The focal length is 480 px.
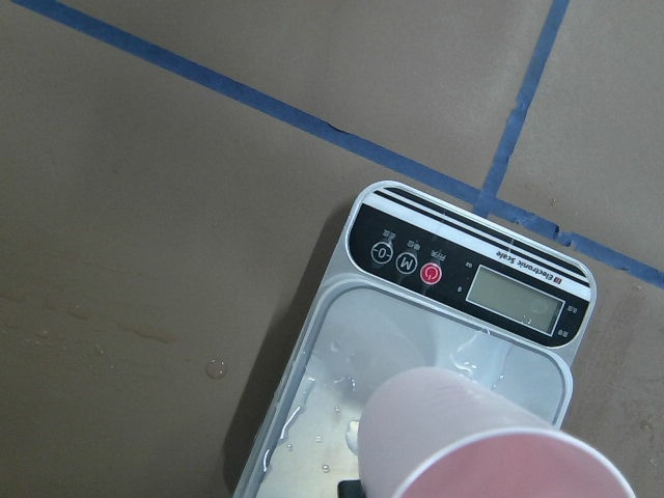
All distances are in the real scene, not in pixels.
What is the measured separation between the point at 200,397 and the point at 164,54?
19.2 centimetres

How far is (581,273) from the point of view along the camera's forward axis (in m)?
0.273

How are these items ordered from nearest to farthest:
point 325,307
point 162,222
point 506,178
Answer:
point 325,307, point 162,222, point 506,178

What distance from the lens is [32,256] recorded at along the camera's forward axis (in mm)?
259

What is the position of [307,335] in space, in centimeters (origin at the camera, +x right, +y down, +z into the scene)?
(-1.2, 4.3, 24.3)

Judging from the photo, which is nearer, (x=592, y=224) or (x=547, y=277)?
(x=547, y=277)

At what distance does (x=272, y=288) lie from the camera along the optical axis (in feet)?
0.897

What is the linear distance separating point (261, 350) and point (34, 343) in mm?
122

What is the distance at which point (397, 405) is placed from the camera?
0.632ft

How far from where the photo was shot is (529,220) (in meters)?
0.290

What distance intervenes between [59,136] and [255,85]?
0.359ft

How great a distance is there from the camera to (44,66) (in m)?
0.258

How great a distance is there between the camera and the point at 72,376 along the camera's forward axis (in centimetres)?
26.3

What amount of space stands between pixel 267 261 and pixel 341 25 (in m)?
0.142

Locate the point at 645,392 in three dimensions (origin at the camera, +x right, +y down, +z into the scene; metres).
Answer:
(0.196, 0.089, 0.299)

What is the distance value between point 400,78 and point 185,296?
175 millimetres

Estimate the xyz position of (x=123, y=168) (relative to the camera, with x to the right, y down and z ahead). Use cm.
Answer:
(-11.4, -4.5, 26.4)

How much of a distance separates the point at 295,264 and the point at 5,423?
17.9cm

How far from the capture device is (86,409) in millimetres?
264

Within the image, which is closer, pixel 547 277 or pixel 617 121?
pixel 547 277

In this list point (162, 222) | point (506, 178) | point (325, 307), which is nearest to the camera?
point (325, 307)

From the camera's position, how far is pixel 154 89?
265mm

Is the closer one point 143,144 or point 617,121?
point 143,144
